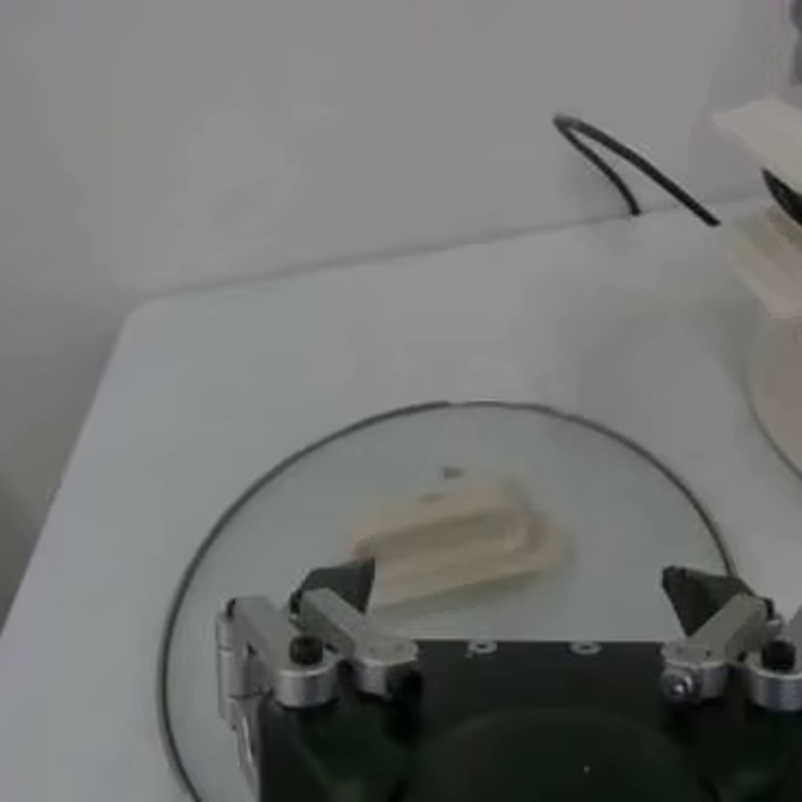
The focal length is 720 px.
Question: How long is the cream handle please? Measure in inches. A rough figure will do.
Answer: about 4 in

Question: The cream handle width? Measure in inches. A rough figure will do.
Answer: about 2 in

